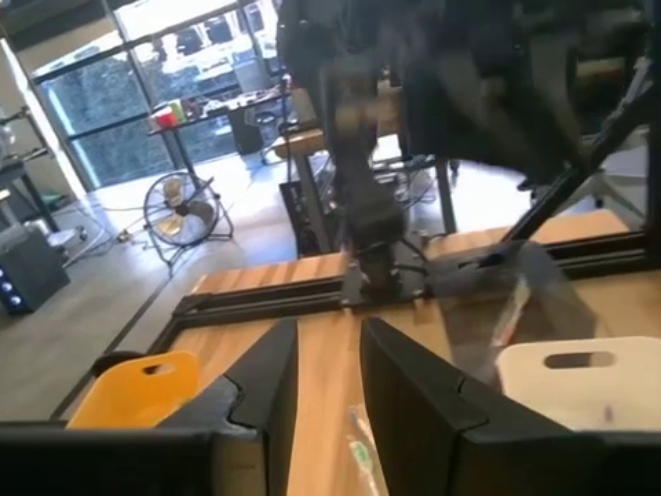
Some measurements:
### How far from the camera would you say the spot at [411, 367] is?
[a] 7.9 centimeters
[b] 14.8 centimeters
a

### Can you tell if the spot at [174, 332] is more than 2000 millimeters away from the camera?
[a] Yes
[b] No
b

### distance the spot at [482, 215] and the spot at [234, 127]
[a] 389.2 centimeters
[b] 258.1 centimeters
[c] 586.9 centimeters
b

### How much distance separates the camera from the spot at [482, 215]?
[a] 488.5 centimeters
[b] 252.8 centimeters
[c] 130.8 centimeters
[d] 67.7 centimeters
b

